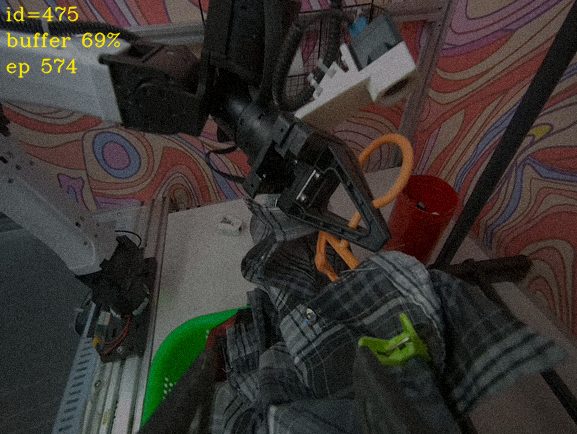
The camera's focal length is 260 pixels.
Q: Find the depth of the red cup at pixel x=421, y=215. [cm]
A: Close to 46.7 centimetres.
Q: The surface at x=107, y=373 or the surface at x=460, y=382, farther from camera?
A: It's the surface at x=107, y=373.
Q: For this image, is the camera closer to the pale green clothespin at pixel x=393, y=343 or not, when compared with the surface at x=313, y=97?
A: Yes
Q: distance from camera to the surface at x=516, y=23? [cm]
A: 48.1 centimetres.
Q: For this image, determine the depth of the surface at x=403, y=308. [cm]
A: Around 15.9 centimetres.
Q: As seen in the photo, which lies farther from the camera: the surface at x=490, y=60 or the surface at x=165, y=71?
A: Probably the surface at x=490, y=60.
